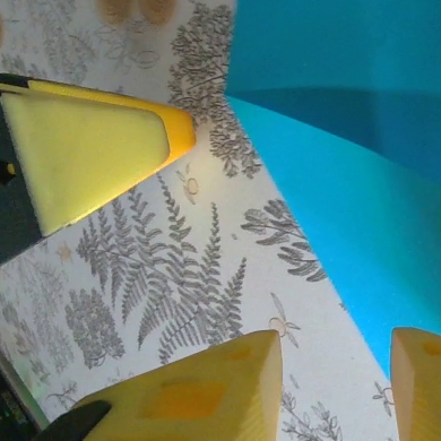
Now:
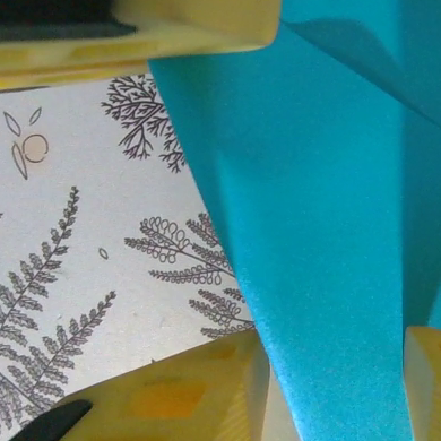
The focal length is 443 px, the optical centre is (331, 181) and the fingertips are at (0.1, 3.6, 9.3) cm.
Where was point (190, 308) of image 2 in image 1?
[279, 258]
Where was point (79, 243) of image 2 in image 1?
[223, 233]
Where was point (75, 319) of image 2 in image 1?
[233, 276]
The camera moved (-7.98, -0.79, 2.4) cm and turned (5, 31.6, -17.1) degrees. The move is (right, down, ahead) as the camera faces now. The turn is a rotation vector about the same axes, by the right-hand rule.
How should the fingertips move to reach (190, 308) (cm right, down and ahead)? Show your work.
Match in image 1: (279, 258)
Lens distortion: small
Without the rotation = (279, 258) rotated by (-5, -31.6, 17.1) degrees = (-57, 258)
Shift in x = -57 − 190 = -247 px
Pixels from centre = -57 − 331 = -388 px
Depth = (focal length × move right − pixels from centre × move ahead) / shift = (443 × (-7.98) − (-388) × 2.4) / (-247) = (-3535.14 − (-931.2)) / (-247) = -2603.94 / (-247) = 10.5 cm
Right of the camera = (x − centre x) × depth / focal length = (190 − 331) × 10.5 / 443 = -3.3 cm
Down from the camera = (y − centre y) × depth / focal length = (308 − 181) × 10.5 / 443 = 3.0 cm
Offset = (right, down, depth) − fingertips = (-3.3, 3.0, 10.5) − (0.1, 3.6, 9.3) = (-3.4, -0.6, 1.2) cm
Between the fingers? maybe
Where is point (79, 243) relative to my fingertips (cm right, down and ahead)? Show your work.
Match in image 1: (223, 233)
Lens distortion: small
Without the rotation = (223, 233) rotated by (-5, -31.6, 17.1) degrees = (-142, 206)
Shift in x = -142 − 79 = -221 px
Pixels from centre = -142 − 331 = -473 px
Depth = (focal length × move right − pixels from centre × move ahead) / shift = (443 × (-7.98) − (-473) × 2.4) / (-221) = (-3535.14 − (-1135.2)) / (-221) = -2399.94 / (-221) = 10.9 cm
Right of the camera = (x − centre x) × depth / focal length = (79 − 331) × 10.9 / 443 = -6.2 cm
Down from the camera = (y − centre y) × depth / focal length = (243 − 181) × 10.9 / 443 = 1.5 cm
Offset = (right, down, depth) − fingertips = (-6.2, 1.5, 10.9) − (0.1, 3.6, 9.3) = (-6.3, -2.1, 1.6) cm
Between the fingers? no
